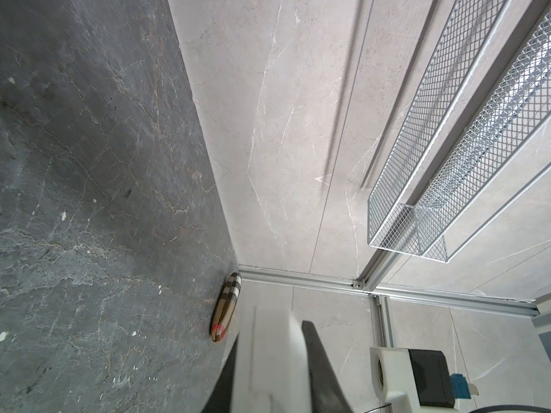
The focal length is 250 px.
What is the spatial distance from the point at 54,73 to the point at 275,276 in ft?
2.515

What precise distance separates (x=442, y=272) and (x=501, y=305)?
0.283 metres

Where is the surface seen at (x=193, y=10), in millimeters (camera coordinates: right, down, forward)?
(-98, -220, 291)

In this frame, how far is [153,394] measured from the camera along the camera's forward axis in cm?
32.5

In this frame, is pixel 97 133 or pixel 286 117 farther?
pixel 286 117

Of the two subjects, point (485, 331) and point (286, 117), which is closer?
point (286, 117)

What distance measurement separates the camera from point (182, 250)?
36.2 centimetres

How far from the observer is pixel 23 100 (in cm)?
13.9

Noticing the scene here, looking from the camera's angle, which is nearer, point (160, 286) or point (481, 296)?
point (160, 286)

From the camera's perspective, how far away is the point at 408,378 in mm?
172

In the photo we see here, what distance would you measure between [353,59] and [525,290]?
86.7 cm

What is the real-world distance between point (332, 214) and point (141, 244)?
40.9cm

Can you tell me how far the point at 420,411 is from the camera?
163mm

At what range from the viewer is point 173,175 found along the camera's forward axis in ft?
1.031

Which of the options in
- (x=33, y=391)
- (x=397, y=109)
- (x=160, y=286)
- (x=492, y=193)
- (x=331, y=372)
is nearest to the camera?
(x=331, y=372)

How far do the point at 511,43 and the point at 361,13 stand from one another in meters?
0.176

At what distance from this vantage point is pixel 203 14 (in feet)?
0.965

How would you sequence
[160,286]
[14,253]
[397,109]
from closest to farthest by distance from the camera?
[14,253], [160,286], [397,109]

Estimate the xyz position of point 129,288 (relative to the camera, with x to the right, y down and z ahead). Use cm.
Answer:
(-14.6, 7.6, 25.2)

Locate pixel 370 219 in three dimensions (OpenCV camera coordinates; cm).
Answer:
(17.2, 2.0, 44.5)

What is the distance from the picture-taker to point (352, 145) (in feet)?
1.369

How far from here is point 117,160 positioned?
0.708 ft

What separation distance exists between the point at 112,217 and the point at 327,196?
1.308 feet
